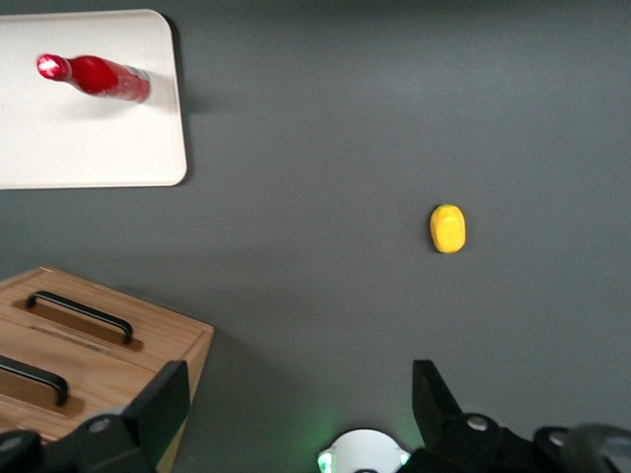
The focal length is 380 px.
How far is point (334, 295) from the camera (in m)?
0.68
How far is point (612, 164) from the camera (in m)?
0.59
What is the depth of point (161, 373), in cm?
12.6
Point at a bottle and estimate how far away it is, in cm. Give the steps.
Location: (102, 78)
Endpoints: (88, 92), (98, 58)
Size in pixels = sqrt((98 - 88)^2 + (92 - 58)^2) = 35 px
Real size: about 4.6 cm
Depth = focal length * real size / size in pixels = 380 * 4.6 / 35 = 49.9 cm
